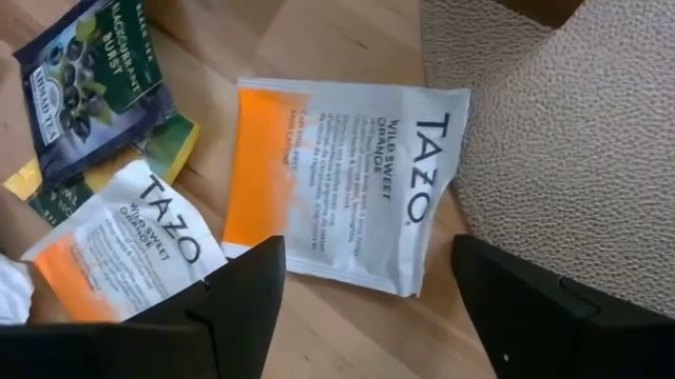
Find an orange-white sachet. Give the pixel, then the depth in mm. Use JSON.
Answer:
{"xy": [336, 181], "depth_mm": 105}

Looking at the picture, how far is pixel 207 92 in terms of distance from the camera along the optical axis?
11.7 cm

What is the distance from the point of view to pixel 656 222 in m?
0.09

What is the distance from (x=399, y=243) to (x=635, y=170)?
0.07 m

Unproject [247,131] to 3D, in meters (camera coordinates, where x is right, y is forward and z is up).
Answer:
(-0.032, 0.113, 0.020)

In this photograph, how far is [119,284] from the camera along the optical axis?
11.9 cm

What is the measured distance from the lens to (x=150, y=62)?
0.376 feet

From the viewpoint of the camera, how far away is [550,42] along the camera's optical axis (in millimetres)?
92

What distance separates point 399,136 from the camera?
0.328 feet

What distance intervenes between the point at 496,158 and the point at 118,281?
0.13 m

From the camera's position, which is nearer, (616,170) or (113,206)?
(616,170)

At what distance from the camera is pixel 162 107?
0.377 feet

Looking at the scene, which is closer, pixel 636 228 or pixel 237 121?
pixel 636 228

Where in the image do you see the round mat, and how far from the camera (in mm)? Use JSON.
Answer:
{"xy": [571, 158], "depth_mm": 92}

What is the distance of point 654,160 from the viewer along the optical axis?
0.288 ft

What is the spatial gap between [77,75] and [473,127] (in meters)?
0.14

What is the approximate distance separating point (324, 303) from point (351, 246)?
0.02 meters

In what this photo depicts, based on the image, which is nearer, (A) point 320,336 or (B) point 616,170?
(B) point 616,170

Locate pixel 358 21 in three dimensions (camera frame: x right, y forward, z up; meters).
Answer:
(0.004, 0.104, 0.052)
